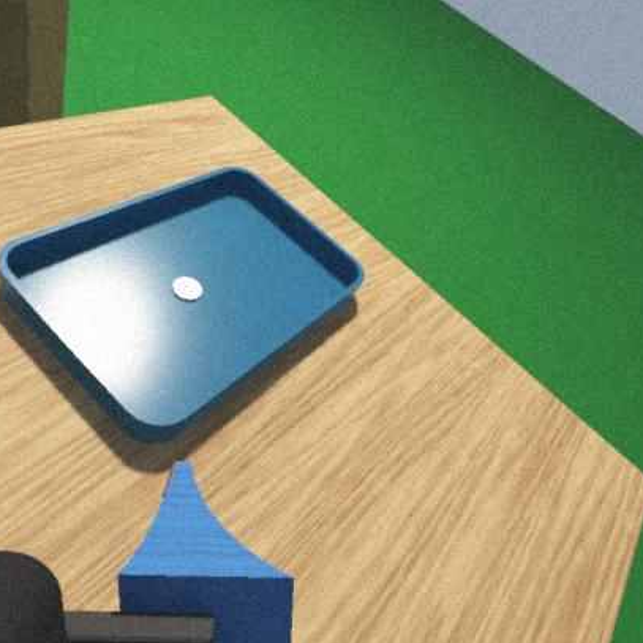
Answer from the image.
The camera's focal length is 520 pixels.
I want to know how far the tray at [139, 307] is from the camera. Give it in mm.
Estimated at 346 mm.
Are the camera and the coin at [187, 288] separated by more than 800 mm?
Nope
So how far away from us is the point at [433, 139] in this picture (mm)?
Somewhere near 2422 mm.
